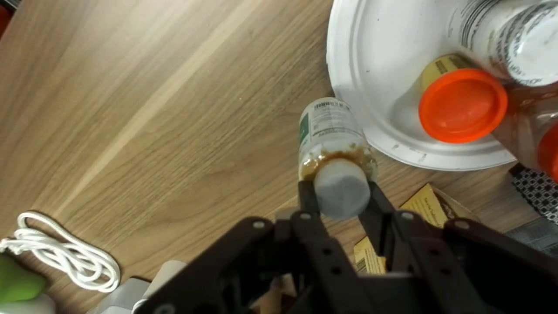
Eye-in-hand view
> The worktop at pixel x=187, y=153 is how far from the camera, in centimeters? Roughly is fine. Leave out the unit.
31
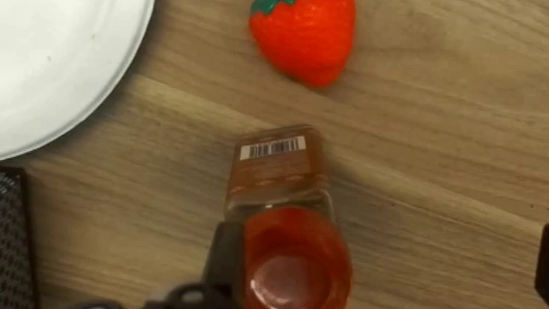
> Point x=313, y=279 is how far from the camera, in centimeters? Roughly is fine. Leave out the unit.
18
